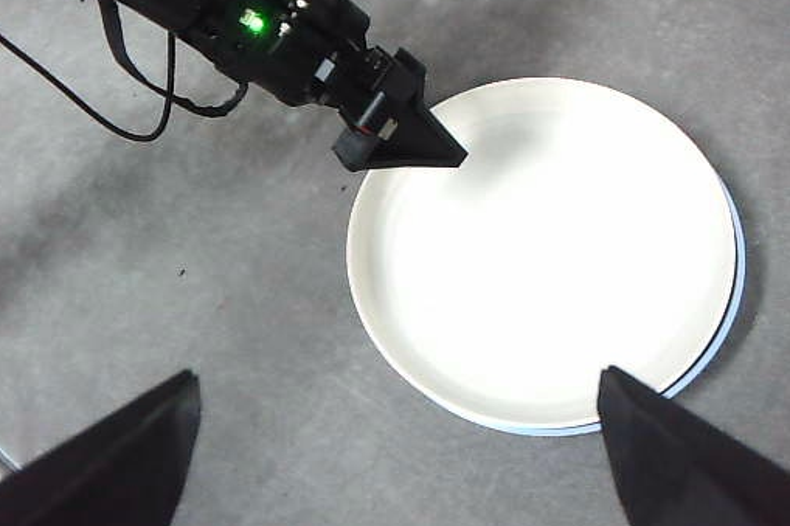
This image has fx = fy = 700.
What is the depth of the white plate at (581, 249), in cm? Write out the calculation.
True size ~ 20.0 cm
Edges: (420, 389), (676, 127)
Apparent size = sqrt((676 - 420)**2 + (389 - 127)**2) = 366 px
Depth = focal length * true size / apparent size = 700 * 20.0 / 366 = 38.3 cm
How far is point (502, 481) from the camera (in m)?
0.35
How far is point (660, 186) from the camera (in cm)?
39.1
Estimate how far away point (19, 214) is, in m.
0.53
